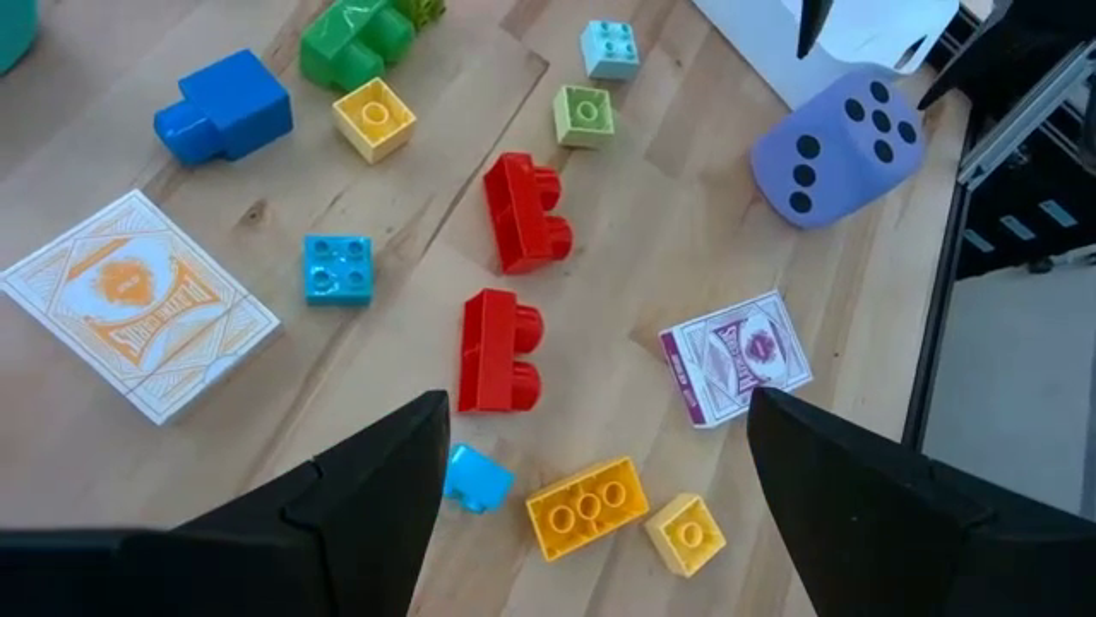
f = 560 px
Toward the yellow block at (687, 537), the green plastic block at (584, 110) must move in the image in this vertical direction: down.
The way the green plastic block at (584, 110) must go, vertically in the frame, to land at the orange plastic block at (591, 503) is down.
